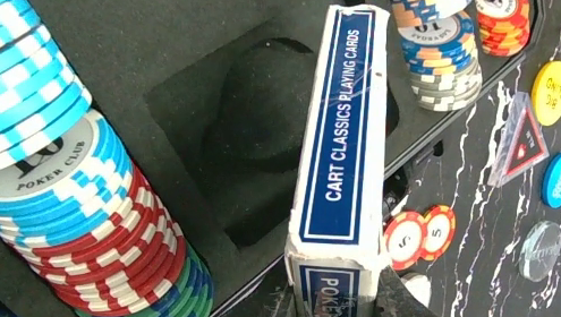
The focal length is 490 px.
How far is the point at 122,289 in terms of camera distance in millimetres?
146

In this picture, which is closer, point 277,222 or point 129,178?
point 129,178

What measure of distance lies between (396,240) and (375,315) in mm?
212

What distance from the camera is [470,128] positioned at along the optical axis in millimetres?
327

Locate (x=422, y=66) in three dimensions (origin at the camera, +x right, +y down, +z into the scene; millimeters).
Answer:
(60, -39, 206)

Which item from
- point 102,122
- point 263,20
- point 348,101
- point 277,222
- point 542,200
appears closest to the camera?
point 348,101

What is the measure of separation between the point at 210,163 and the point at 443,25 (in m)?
0.11

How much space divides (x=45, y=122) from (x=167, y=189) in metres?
0.05

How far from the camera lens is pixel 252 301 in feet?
0.33

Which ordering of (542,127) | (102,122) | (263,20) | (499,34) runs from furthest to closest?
(542,127), (499,34), (263,20), (102,122)

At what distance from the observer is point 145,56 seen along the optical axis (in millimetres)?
150

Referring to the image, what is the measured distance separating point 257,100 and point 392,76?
0.189 ft

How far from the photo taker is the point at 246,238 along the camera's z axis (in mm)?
185

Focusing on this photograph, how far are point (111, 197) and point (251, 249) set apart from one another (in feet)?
0.20

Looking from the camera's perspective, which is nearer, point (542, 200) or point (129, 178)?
point (129, 178)

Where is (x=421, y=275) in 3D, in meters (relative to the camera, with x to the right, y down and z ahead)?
(0.096, 0.080, 0.323)

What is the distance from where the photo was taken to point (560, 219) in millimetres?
438

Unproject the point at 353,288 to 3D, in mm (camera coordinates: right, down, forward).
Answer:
(15, 28, 102)

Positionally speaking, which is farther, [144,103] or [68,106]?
[144,103]

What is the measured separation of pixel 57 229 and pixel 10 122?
0.03 metres

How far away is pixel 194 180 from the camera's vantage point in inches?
6.96

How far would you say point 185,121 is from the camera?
17.2 cm

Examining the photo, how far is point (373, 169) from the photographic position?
107 millimetres
